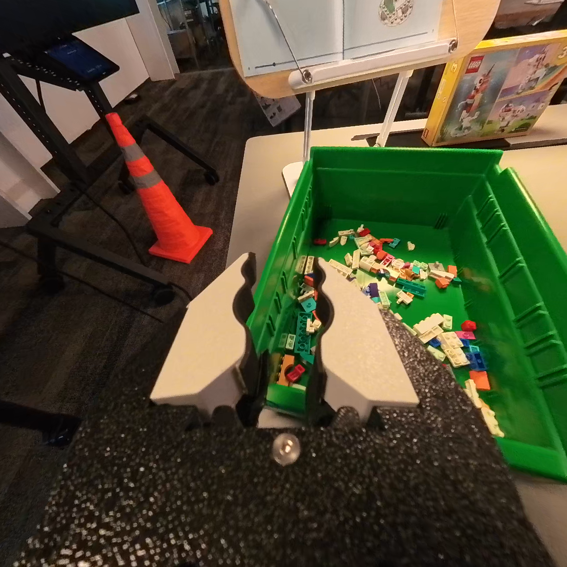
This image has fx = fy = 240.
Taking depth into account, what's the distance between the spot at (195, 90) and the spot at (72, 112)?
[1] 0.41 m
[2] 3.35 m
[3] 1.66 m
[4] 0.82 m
3
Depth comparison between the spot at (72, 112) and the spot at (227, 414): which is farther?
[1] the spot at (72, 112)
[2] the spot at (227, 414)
1
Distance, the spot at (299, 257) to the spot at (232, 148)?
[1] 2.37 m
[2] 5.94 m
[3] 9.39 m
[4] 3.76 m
1
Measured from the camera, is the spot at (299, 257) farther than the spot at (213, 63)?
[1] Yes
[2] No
2
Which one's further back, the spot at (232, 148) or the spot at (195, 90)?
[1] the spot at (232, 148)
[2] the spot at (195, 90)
2
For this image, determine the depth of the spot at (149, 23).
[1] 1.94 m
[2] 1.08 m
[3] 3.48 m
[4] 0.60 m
3
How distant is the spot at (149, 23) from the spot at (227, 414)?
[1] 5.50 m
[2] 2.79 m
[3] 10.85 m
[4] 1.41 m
1
